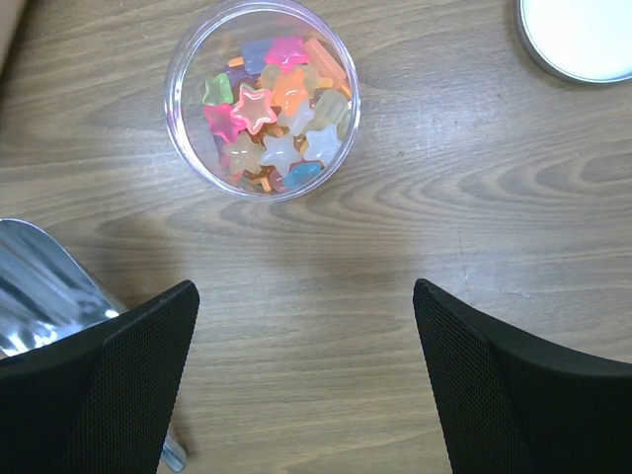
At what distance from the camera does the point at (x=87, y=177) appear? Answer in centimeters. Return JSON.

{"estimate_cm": 23.5}

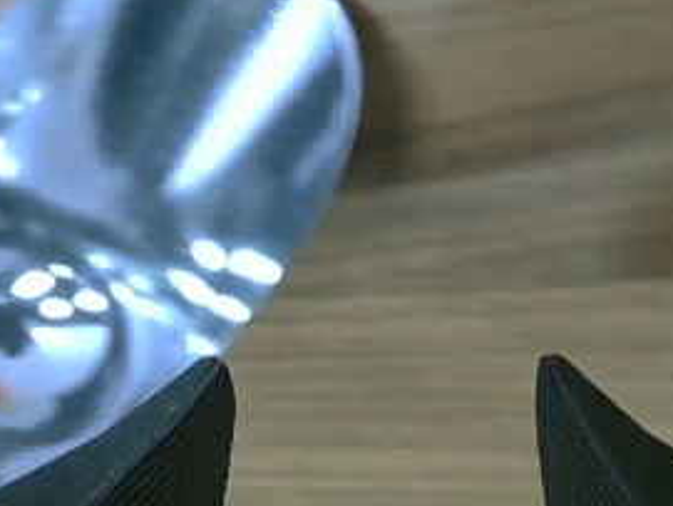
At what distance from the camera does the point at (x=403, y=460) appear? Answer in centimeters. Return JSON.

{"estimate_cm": 21.8}

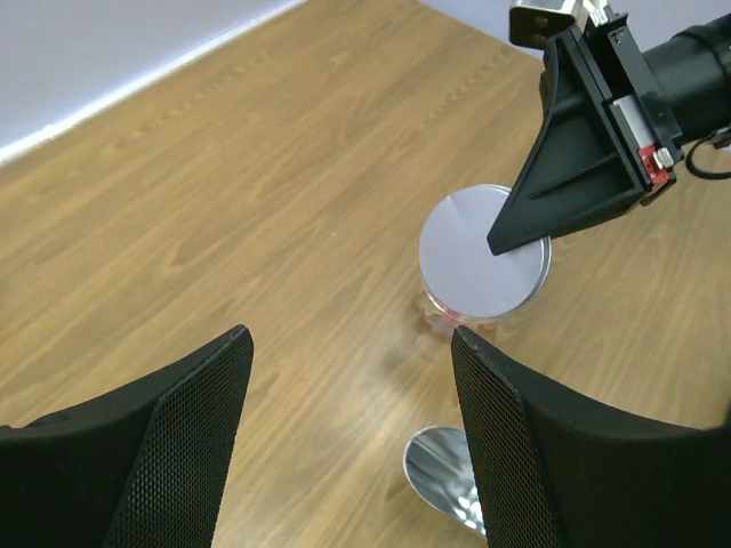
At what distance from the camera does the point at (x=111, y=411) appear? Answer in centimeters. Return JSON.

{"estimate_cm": 7.9}

